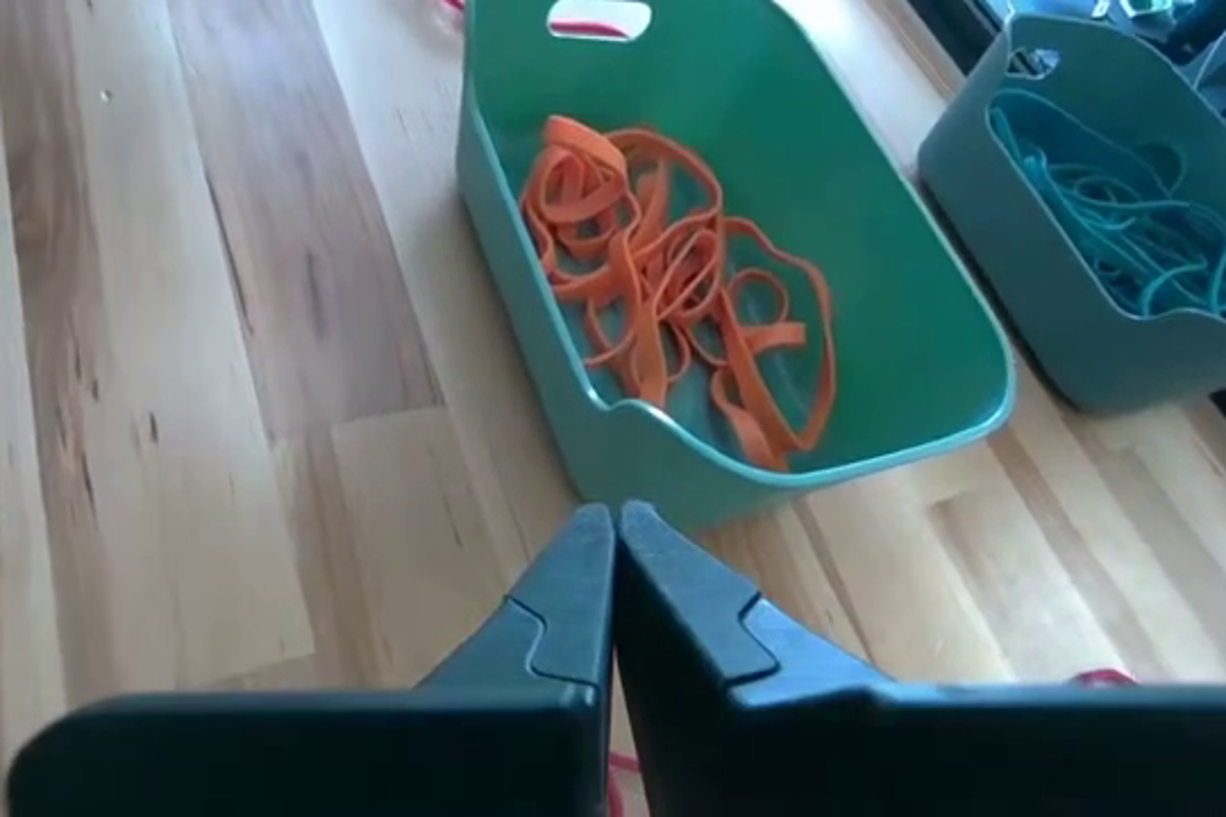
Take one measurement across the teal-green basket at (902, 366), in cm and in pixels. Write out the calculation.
Actual span: about 11.0 cm
Opposite edges: (504, 304), (887, 157)
Span in pixels = sqrt((887 - 504)^2 + (304 - 157)^2) = 410 px
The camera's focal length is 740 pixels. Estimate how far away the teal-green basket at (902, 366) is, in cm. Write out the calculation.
Depth = focal length * actual span / span in pixels = 740 * 11.0 / 410 = 19.9 cm
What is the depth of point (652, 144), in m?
0.226
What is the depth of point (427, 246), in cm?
20.8
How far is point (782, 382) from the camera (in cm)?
21.5
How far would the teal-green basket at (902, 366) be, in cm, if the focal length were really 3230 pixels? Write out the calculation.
Depth = focal length * actual span / span in pixels = 3230 * 11.0 / 410 = 86.7 cm
